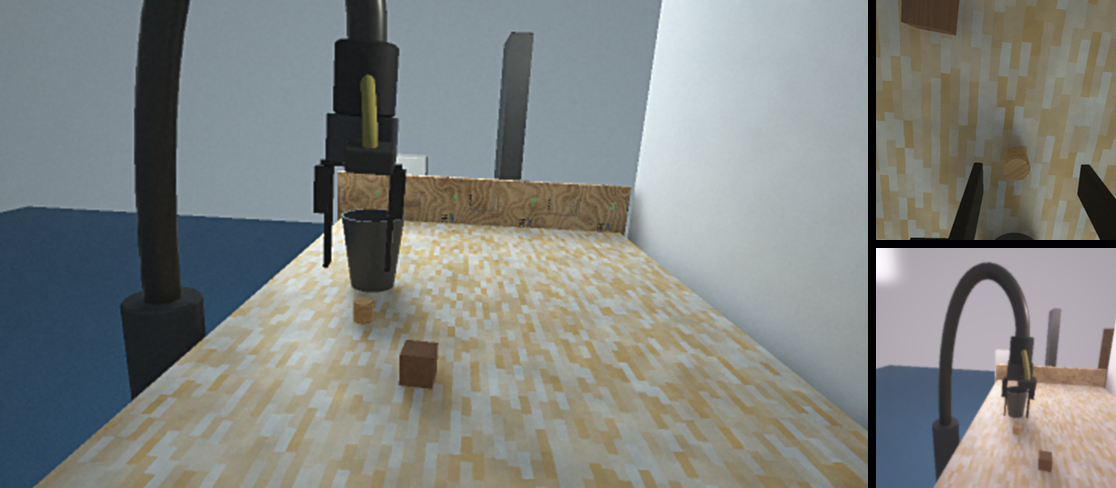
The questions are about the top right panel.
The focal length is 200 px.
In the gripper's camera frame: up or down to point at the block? up
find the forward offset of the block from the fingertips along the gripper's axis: approx. 41 millimeters
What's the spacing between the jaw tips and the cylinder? approx. 53 millimeters
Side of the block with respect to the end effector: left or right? left
